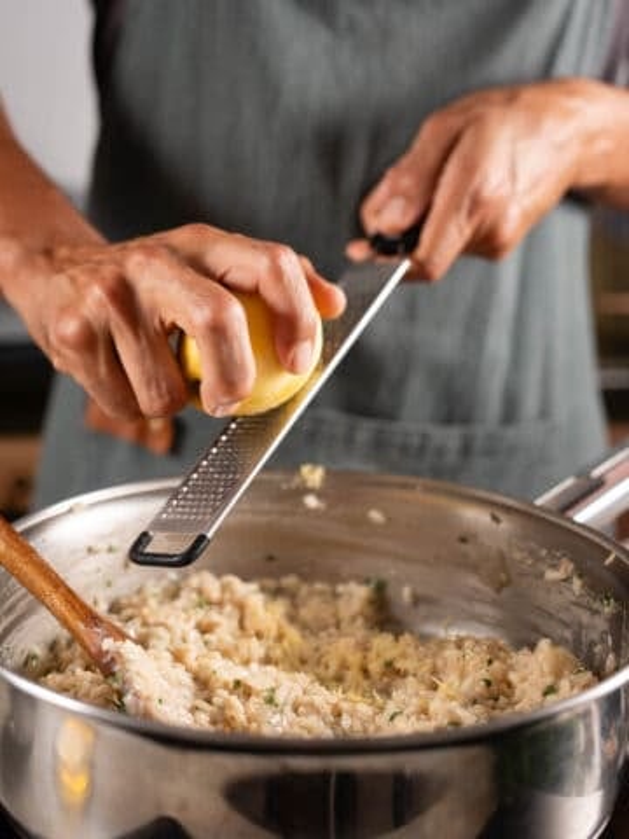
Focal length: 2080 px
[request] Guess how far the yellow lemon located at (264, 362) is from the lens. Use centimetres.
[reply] 105.1 centimeters.
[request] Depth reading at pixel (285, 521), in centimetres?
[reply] 115.2 centimeters.
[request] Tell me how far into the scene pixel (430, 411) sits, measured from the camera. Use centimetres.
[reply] 150.3 centimeters.
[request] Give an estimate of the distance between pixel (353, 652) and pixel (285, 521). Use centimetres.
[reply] 9.4 centimeters.
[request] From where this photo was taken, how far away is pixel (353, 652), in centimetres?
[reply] 109.8 centimeters.
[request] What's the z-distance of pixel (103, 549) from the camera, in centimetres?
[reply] 110.5 centimeters.
